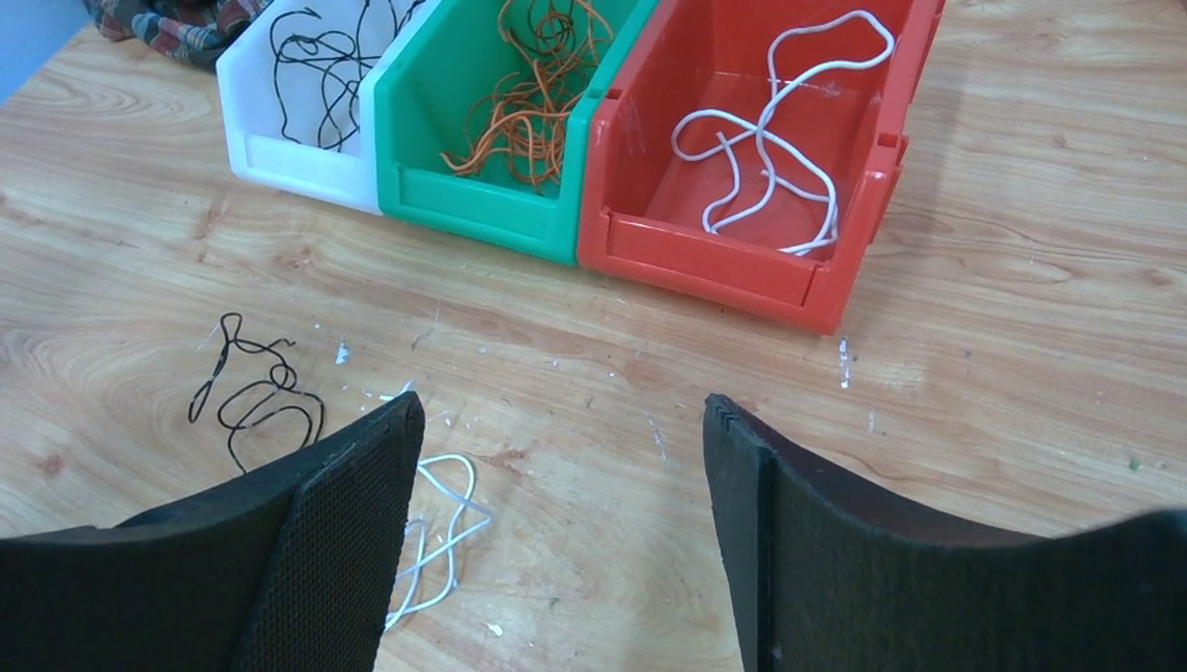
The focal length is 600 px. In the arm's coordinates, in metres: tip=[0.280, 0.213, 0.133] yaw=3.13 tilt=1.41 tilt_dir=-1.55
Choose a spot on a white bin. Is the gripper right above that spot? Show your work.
White bin: at (303, 168)
Spot straight below the gripper: (632, 527)
Error right in the picture ≈ -0.179 m
Error up in the picture ≈ 0.199 m
Picture right, in the arm's axes = (cos(yaw), sin(yaw)) = (cos(3.13), sin(3.13)) = (-1.000, 0.012)
Picture up, in the arm's axes = (-sin(yaw), cos(yaw)) = (-0.012, -1.000)
Move = error right × picture right + error up × picture up = -0.179 × (-1.000, 0.012) + 0.199 × (-0.012, -1.000) = (0.177, -0.201) m
Goal = tip + move = (0.280, 0.213) + (0.177, -0.201) = (0.457, 0.012) m
Length of the move = √(0.177² + (-0.201)²) = 0.268 m
Lined up (within 0.02 m)? 0.268 ≥ 0.02, so no
